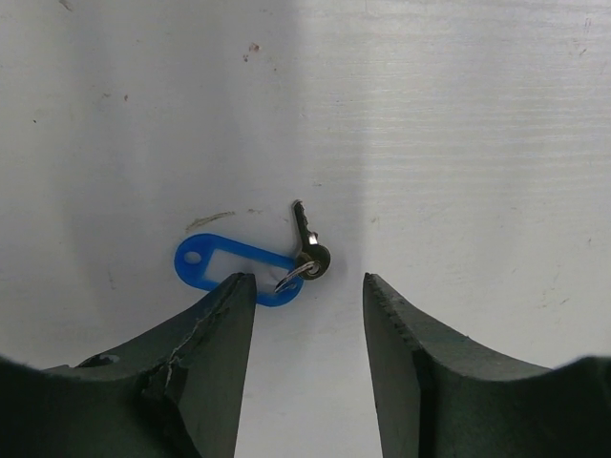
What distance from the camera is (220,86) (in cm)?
12.2

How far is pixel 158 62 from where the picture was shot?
0.115 meters

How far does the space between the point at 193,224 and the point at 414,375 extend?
9.5cm

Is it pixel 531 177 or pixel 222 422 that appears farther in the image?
pixel 531 177

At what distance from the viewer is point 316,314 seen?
0.573 feet

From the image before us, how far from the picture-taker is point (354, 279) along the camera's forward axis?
0.169 m

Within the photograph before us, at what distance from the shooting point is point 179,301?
0.159 metres

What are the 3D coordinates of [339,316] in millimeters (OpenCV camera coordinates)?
(15, 37, 178)

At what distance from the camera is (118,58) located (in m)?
0.113

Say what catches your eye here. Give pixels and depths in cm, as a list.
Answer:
- white desk [523, 143]: 14.9 cm
- small silver key [308, 244]: 15.3 cm
- blue tag [221, 262]: 15.3 cm

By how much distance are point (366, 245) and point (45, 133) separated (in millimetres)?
112

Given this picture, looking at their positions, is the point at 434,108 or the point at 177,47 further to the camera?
the point at 434,108

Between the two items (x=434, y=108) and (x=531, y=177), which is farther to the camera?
(x=531, y=177)

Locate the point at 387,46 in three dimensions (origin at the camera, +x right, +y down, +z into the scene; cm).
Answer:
(2.4, -5.5, 12.4)

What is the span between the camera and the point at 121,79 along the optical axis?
0.381ft

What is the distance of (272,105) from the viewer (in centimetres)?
12.7

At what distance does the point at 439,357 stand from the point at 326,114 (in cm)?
8.4

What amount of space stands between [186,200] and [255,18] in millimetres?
60
